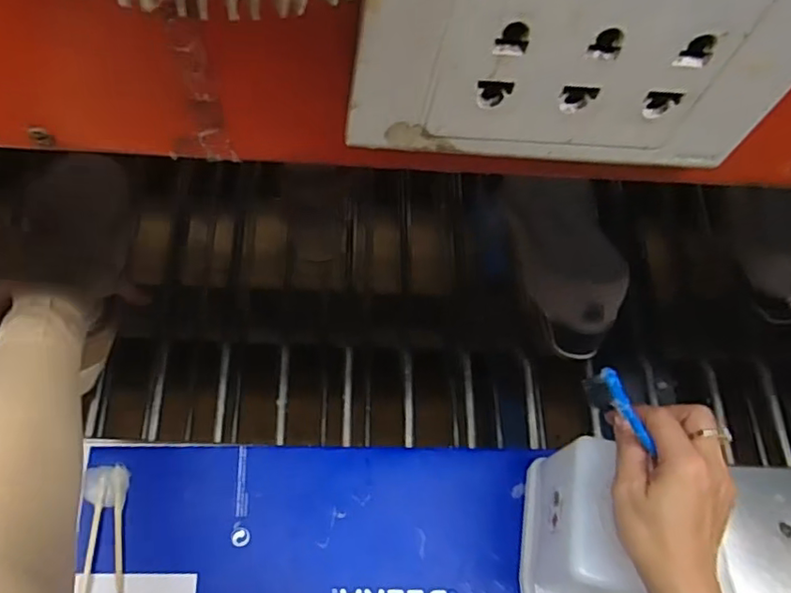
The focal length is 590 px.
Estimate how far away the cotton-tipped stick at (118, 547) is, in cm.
50.5
